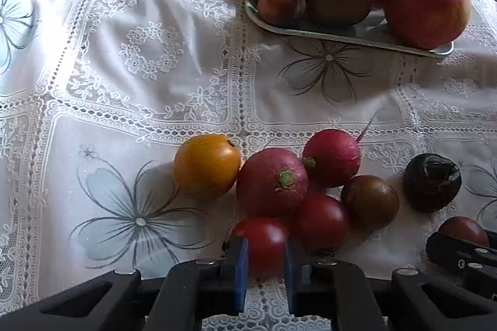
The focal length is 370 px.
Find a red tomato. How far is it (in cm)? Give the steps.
Location: (267, 234)
Edges: (252, 275), (262, 216)
Size in the image = √((262 − 252)² + (275 − 216)²) = 60 px
Physical size ≈ 3.3 cm
Depth = focal length × physical size / size in the image = 370 × 3.3 / 60 = 20.4 cm
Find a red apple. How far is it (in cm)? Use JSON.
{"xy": [426, 7], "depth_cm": 24.9}
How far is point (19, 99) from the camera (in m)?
0.19
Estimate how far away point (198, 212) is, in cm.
21.5
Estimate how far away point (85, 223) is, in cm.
17.4
